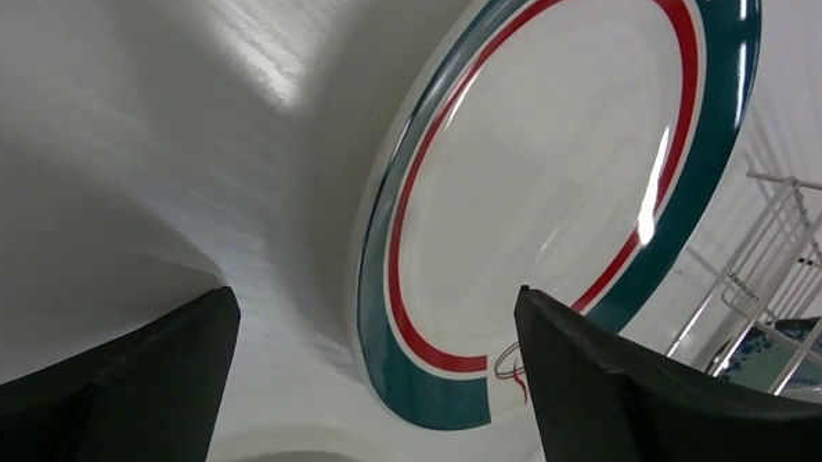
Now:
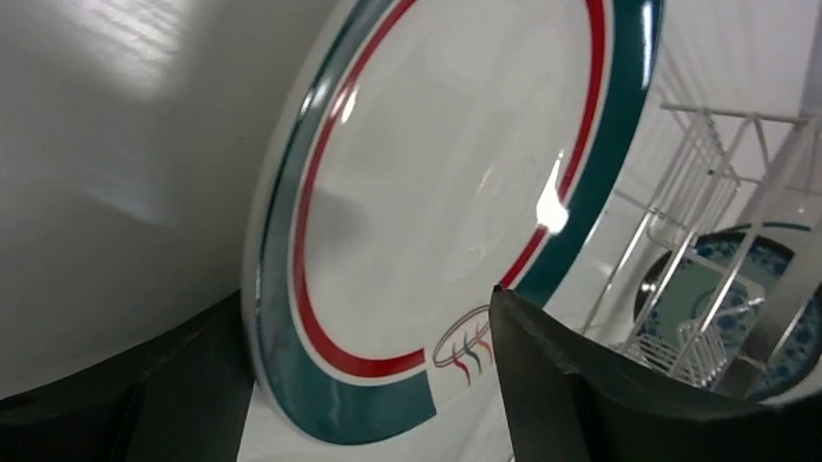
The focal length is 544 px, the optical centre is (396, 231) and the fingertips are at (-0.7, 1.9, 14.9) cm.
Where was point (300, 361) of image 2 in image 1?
[385, 332]
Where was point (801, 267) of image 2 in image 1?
out of view
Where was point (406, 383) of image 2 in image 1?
[467, 384]
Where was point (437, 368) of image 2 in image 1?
[498, 379]
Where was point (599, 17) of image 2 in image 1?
[693, 64]
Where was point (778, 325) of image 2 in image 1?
out of view
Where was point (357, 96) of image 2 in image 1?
[460, 105]
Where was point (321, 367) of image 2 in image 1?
[400, 344]
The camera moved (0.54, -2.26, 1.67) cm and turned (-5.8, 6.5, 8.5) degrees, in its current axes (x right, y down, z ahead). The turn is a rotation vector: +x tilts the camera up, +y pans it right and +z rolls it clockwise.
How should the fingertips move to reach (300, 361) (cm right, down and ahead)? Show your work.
Same point in image 1: (385, 332)
Lens distortion: small
Corrected for the turn = (385, 332) rotated by (5.8, -6.5, -8.5) degrees = (335, 282)
Parallax in y = 282 - 361 = -79 px
Pixels from centre = 282 - 231 = 51 px
Depth = (focal length · move down - pixels from centre · move ahead) / parallax = (544 · (-2.26) - 51 · 1.67) / (-79) = (-1229.44 - 85.17) / (-79) = -1314.61 / (-79) = 16.6 cm
Right of the camera = (x - centre x) · depth / focal length = (300 - 396) · 16.6 / 544 = -2.9 cm
Down from the camera = (y - centre y) · depth / focal length = (361 - 231) · 16.6 / 544 = 4.0 cm
From the fingertips = (right, down, depth) - fingertips = (-2.9, 4.0, 16.6) - (-0.7, 1.9, 14.9) = (-2.2, 2.1, 1.7) cm
Would closing now pinch that exact spot? no
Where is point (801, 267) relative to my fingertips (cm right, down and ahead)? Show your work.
Same point in image 1: out of view, so can't triangulate
Depth by eye ≈ 26.0 cm
Right of the camera ≈ 19.6 cm
Down from the camera ≈ 1.7 cm
From the fingertips = (right, down, depth) - fingertips = (19.6, 1.7, 26.0) - (-0.7, 1.9, 14.9) = (20.3, -0.2, 11.1) cm
Would closing now pinch that exact spot? no
